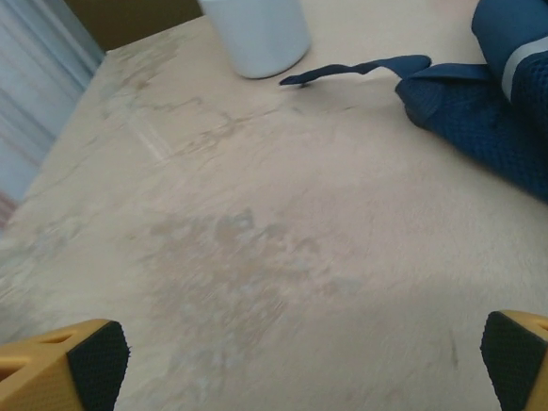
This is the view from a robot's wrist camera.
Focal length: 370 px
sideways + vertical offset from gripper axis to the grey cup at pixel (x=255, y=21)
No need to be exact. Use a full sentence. Aligning the claw with the grey cup at pixel (x=255, y=21) in gripper coordinates takes 3 centimeters left and 7 centimeters up.
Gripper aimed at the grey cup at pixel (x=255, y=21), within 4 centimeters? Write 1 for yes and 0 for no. 0
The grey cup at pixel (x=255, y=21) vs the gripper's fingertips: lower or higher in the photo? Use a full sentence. The grey cup at pixel (x=255, y=21) is higher in the photo.
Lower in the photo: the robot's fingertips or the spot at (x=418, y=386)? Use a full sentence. The spot at (x=418, y=386) is lower in the photo.
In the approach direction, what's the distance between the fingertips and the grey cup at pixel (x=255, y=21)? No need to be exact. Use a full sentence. Measured along the approach axis, the fingertips are short of the grey cup at pixel (x=255, y=21) by 24 centimeters.
